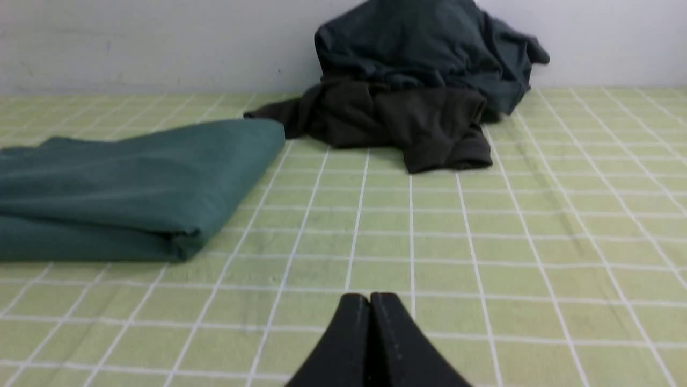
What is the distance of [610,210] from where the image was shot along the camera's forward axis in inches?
17.35

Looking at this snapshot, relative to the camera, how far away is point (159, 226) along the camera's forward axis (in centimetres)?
37.0

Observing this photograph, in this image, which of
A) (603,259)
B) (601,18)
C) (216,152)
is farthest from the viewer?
(601,18)

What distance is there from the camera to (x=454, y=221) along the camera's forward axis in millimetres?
434

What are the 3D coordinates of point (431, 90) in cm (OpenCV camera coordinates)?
(8.9, -12.8, 55.8)

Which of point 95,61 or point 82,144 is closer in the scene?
point 82,144

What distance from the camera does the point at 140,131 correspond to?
655mm

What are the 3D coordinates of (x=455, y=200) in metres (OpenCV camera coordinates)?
(0.098, -0.002, 0.465)

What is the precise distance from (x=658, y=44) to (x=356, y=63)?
17.83 inches

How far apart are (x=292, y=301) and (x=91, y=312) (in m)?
0.142

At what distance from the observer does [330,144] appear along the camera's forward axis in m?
0.578

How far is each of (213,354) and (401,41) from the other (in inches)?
16.98

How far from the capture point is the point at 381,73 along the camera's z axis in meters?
0.576

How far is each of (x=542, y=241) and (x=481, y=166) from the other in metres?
0.140

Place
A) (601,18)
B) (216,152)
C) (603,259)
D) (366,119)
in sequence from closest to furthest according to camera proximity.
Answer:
1. (603,259)
2. (216,152)
3. (366,119)
4. (601,18)

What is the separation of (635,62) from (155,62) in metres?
0.726

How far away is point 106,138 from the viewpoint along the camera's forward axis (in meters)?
0.636

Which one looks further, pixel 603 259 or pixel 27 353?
pixel 603 259

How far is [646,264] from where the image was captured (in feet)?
1.226

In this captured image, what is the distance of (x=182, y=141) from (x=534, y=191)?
352mm

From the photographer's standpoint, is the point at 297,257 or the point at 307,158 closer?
the point at 297,257

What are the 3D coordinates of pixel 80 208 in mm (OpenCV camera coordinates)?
(-213, 5, 382)

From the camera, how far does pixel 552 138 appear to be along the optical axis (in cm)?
58.2
